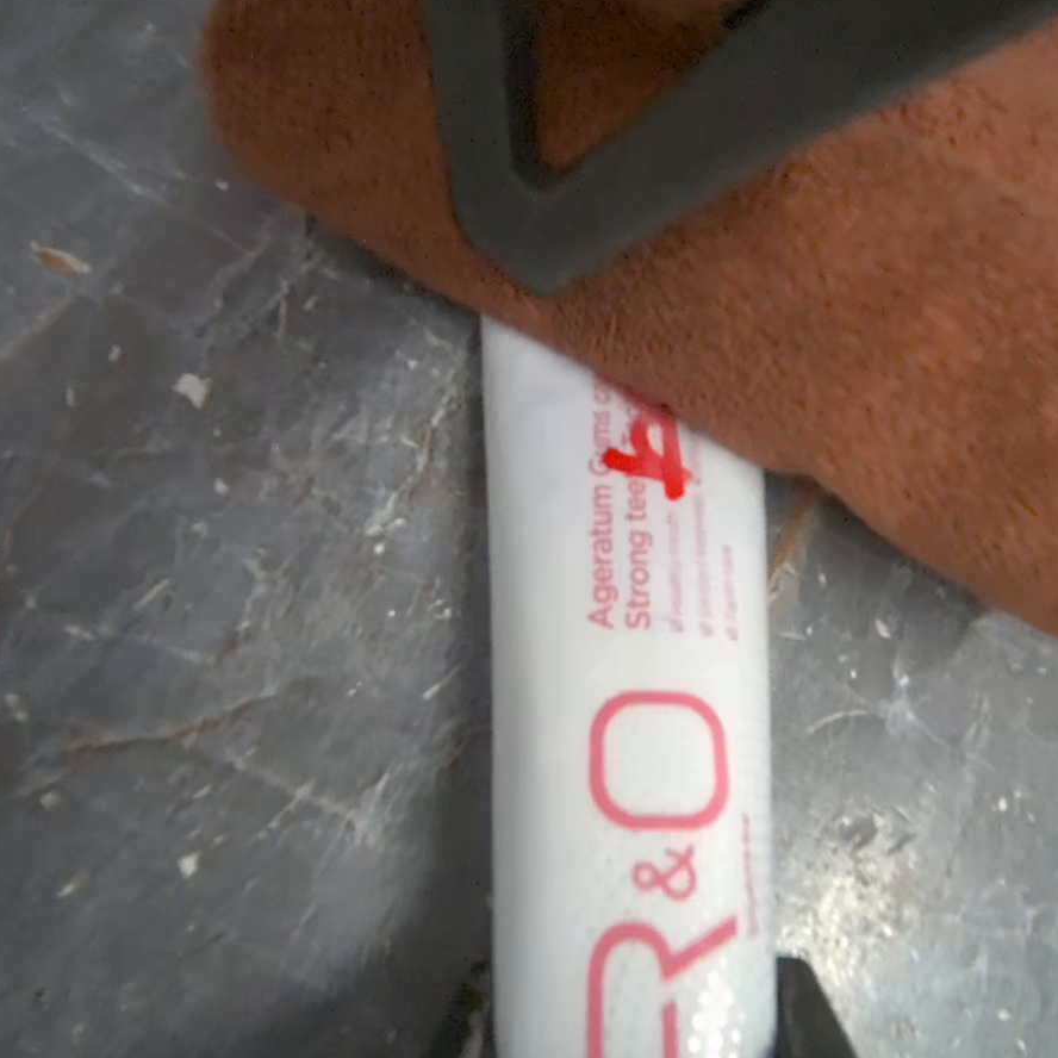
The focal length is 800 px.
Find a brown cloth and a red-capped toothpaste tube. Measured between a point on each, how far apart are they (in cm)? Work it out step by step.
Brown cloth: pixel (945, 321), depth ≈ 9.4 cm
Red-capped toothpaste tube: pixel (627, 510), depth ≈ 9.8 cm
Gap in the image plane ≈ 4.3 cm
Depth gap = 9.8 - 9.4 = 0.4 cm
Straight-line distance = √(gap in the image plane² + depth gap²) = √(4.3² + 0.4²) = 4.3 cm
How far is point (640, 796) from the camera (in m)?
0.085
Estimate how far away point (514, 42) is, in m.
0.083
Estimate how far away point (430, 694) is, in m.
0.106
